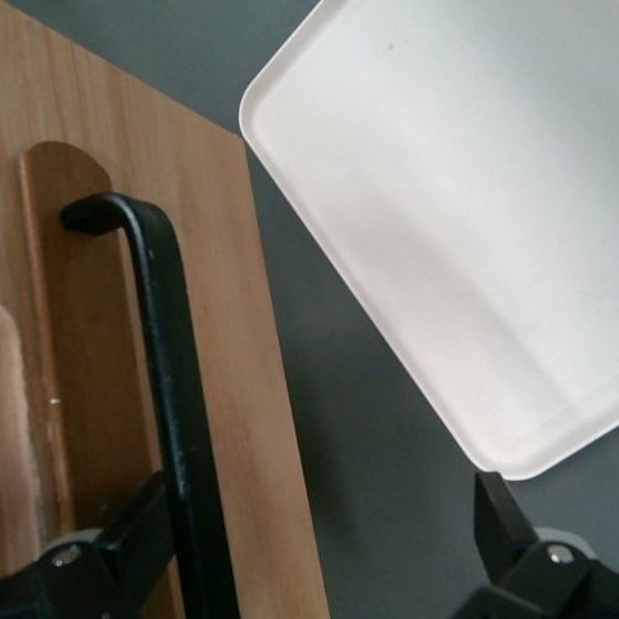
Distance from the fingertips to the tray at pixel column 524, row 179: 26.7 cm.
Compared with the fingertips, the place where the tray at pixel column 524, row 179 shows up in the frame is higher.
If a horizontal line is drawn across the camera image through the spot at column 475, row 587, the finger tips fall above it.
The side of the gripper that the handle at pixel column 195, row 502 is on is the left.
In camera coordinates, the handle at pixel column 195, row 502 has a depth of 12.0 cm.
